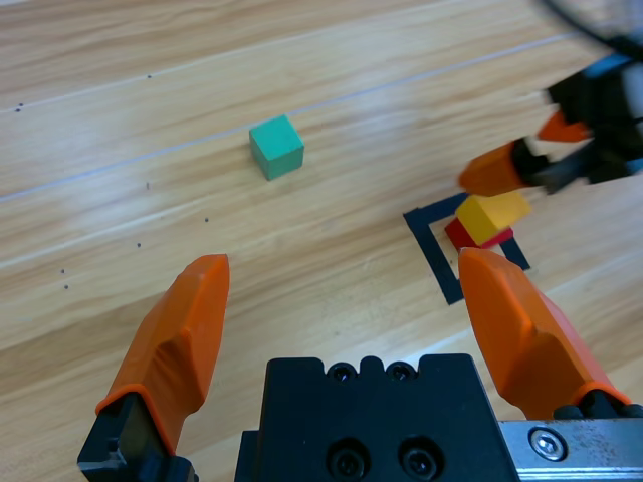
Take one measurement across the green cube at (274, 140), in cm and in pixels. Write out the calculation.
Real size ≈ 5.4 cm
Opposite edges: (266, 122), (289, 172)
Size in the image = √((289 − 266)² + (172 − 122)²) = 55 px
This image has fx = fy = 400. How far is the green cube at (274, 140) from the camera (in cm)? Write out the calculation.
Depth = focal length × real size / size in the image = 400 × 5.4 / 55 = 39.3 cm
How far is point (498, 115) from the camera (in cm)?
46.7
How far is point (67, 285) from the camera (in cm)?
35.6
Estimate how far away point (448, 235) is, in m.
0.409
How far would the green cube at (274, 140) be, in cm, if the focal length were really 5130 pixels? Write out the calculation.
Depth = focal length × real size / size in the image = 5130 × 5.4 / 55 = 503.7 cm
